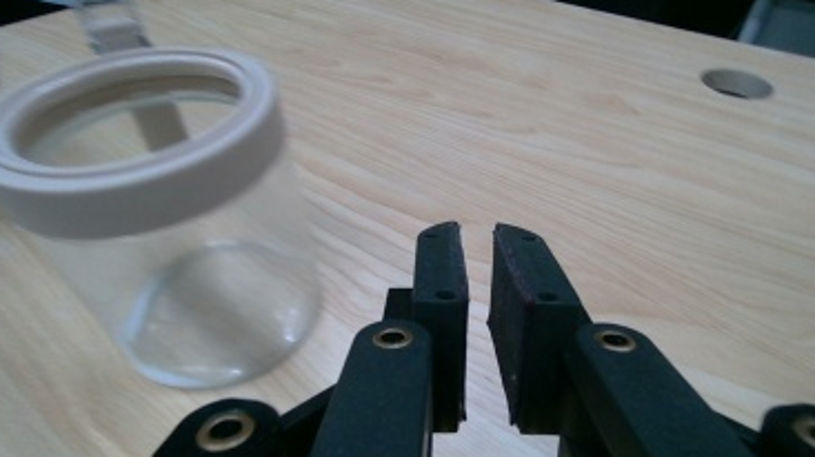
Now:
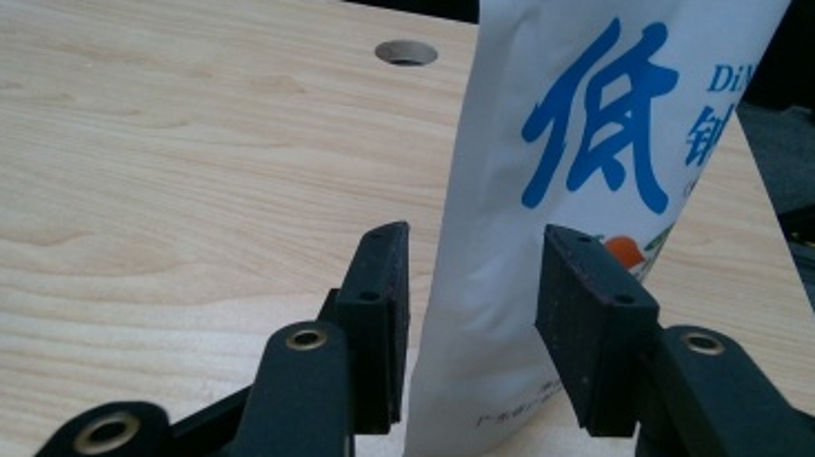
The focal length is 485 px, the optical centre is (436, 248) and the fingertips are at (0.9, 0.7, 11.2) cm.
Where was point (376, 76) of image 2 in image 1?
[710, 106]
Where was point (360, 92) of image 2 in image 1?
[697, 121]
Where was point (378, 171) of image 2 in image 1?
[739, 209]
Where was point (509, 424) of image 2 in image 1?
out of view
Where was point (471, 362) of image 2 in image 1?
out of view
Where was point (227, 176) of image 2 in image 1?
[586, 189]
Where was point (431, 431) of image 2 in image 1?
out of view
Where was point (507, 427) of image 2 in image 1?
out of view
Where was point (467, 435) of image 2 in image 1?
out of view
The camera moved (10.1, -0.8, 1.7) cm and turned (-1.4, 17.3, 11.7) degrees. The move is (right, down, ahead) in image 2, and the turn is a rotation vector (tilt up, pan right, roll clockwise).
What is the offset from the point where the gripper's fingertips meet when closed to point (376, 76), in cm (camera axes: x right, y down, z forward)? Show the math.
Match in image 1: (710, 106)
Lens distortion: small
With the camera's turn undone = (710, 106) rotated by (1.4, -17.3, -11.7) degrees = (512, 75)
Parallax in x = 512 - 376 = 136 px
Pixels from centre = 512 - 436 = 76 px
Depth = (focal length * move right - pixels from centre * move ahead) / parallax = (485 * 10.1 - 76 * 1.7) / 136 = (4898.5 - 129.2) / 136 = 4769.3 / 136 = 35.1 cm
Right of the camera = (x - centre x) * depth / focal length = (376 - 436) * 35.1 / 485 = -4.3 cm
Down from the camera = (y - centre y) * depth / focal length = (76 - 248) * 35.1 / 485 = -12.4 cm
From the fingertips = (right, down, depth) - fingertips = (-4.3, -12.4, 35.1) - (0.9, 0.7, 11.2) = (-5.2, -13.1, 23.9) cm
Would closing now pinch that exact spot? no
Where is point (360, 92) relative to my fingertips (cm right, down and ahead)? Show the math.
Match in image 1: (697, 121)
Lens distortion: small
With the camera's turn undone = (697, 121) rotated by (1.4, -17.3, -11.7) degrees = (504, 89)
Parallax in x = 504 - 360 = 144 px
Pixels from centre = 504 - 436 = 68 px
Depth = (focal length * move right - pixels from centre * move ahead) / parallax = (485 * 10.1 - 68 * 1.7) / 144 = (4898.5 - 115.6) / 144 = 4782.9 / 144 = 33.2 cm
Right of the camera = (x - centre x) * depth / focal length = (360 - 436) * 33.2 / 485 = -5.2 cm
Down from the camera = (y - centre y) * depth / focal length = (92 - 248) * 33.2 / 485 = -10.7 cm
From the fingertips = (right, down, depth) - fingertips = (-5.2, -10.7, 33.2) - (0.9, 0.7, 11.2) = (-6.1, -11.4, 22.0) cm
Would closing now pinch that exact spot? no
